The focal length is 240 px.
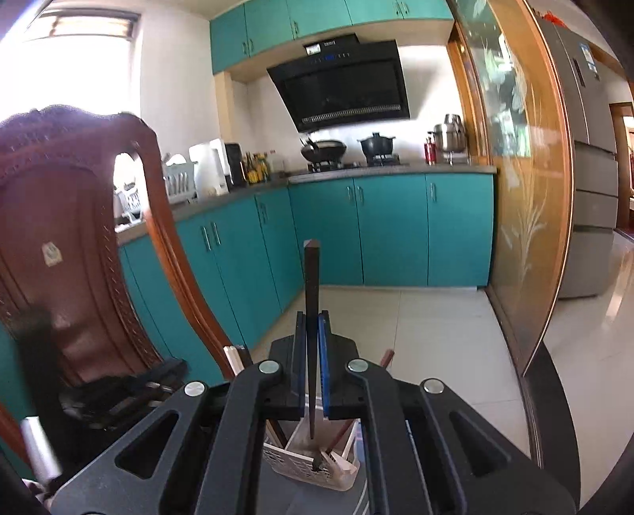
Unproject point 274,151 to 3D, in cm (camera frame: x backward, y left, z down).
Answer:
(-194.0, 34.5, -92.2)

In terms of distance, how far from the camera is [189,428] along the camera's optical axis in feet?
0.16

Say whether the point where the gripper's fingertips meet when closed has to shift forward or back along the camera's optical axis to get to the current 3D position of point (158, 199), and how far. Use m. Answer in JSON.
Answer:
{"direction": "forward", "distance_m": 0.166}

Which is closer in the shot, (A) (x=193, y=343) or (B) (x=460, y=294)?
(A) (x=193, y=343)

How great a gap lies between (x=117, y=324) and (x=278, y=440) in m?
0.25

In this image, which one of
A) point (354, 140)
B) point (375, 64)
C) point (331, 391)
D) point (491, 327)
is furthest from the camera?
point (354, 140)

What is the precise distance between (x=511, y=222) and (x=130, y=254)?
159.6 cm

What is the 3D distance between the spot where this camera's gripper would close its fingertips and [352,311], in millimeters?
1309

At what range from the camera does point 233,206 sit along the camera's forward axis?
102.2 cm

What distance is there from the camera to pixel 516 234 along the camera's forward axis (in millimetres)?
881

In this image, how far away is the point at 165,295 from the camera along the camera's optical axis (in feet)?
2.24

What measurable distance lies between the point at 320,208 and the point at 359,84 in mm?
938

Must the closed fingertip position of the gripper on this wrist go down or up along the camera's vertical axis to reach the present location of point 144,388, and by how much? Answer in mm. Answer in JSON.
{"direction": "down", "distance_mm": 78}

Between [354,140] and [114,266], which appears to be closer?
[114,266]

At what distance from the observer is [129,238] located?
56.6 centimetres

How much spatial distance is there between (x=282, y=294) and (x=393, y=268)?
2.283 ft

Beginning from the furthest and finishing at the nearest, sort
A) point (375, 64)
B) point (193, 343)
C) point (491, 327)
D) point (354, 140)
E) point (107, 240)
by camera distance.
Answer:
point (354, 140)
point (375, 64)
point (491, 327)
point (193, 343)
point (107, 240)

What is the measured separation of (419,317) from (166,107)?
2.02 meters

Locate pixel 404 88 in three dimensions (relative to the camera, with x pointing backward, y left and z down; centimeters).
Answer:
(-128.6, -61.8, -116.0)

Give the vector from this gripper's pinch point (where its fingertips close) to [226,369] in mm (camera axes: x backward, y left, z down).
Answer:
(-236, 151, 153)

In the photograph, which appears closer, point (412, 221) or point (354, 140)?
point (412, 221)

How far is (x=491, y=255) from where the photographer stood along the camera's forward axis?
4.066 ft

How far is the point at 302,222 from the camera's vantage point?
153.9cm

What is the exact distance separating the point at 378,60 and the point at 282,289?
5.215ft

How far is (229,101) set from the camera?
1.55m

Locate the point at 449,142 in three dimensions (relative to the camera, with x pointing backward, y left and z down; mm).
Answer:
(-1346, -921, -788)

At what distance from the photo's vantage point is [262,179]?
185.9 cm
